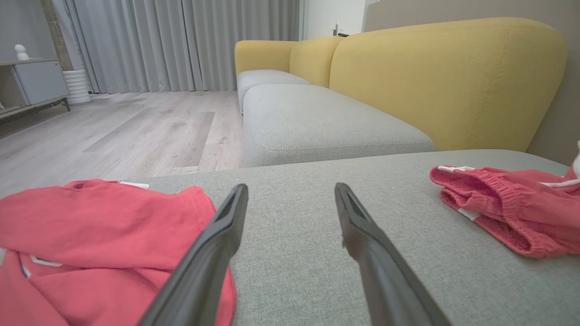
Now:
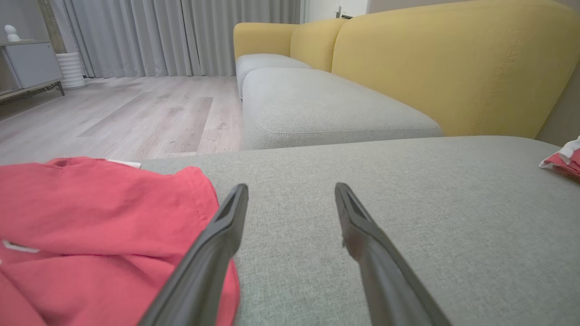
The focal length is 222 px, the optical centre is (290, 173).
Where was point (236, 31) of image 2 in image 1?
[237, 48]
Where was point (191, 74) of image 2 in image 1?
[193, 89]
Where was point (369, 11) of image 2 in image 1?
[364, 30]
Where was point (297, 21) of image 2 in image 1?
[296, 38]
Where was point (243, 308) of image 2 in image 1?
[239, 314]
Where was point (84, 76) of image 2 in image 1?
[89, 92]
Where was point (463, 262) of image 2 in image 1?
[439, 273]
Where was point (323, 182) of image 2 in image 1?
[315, 198]
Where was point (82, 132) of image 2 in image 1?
[87, 148]
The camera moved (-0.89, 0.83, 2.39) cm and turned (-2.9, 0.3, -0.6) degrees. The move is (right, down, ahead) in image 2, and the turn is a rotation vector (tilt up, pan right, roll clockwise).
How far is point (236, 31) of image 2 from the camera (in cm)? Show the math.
Same point in image 1: (237, 48)
Lens distortion: small
Without the rotation = (237, 48) rotated by (2.9, -0.3, 0.6) degrees = (236, 32)
Shift in y = 32 - 31 = 1 px, too small to triangulate
Depth by eye ≈ 240.4 cm
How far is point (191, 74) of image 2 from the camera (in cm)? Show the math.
Same point in image 1: (193, 89)
Lens distortion: small
Without the rotation = (193, 89) rotated by (2.9, -0.3, 0.6) degrees = (191, 75)
Shift in y = 75 - 74 = 1 px, too small to triangulate
Depth by eye ≈ 313.9 cm
